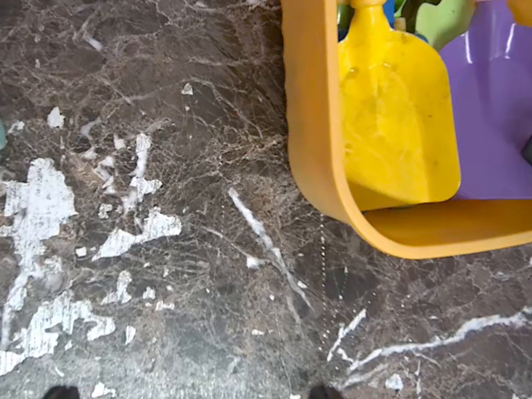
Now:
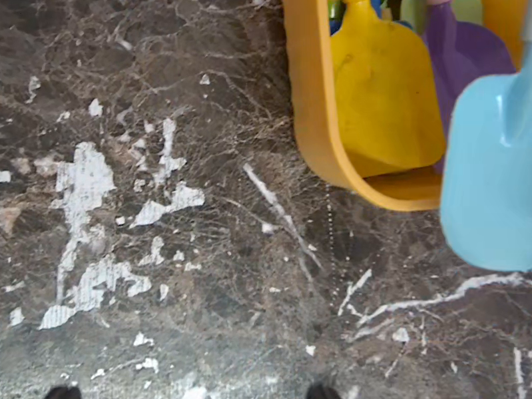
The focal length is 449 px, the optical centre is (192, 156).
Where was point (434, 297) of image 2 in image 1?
[432, 340]
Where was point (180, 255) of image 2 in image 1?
[150, 292]
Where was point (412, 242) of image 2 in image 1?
[411, 280]
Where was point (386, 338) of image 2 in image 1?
[378, 386]
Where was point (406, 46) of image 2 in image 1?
[420, 62]
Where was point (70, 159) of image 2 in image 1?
[22, 178]
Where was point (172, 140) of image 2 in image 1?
[146, 159]
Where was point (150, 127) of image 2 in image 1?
[120, 143]
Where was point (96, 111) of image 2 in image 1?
[56, 122]
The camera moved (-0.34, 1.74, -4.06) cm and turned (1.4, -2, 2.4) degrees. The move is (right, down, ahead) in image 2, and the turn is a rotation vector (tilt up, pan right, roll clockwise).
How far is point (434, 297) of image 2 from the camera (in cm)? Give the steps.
Match in image 1: (432, 340)
Lens distortion: small, but non-square pixels can throw off triangulation
Depth by eye ~ 33.0 cm
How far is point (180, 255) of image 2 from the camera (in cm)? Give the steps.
Match in image 1: (150, 292)
Lens distortion: small, but non-square pixels can throw off triangulation
Depth by eye ~ 28.2 cm
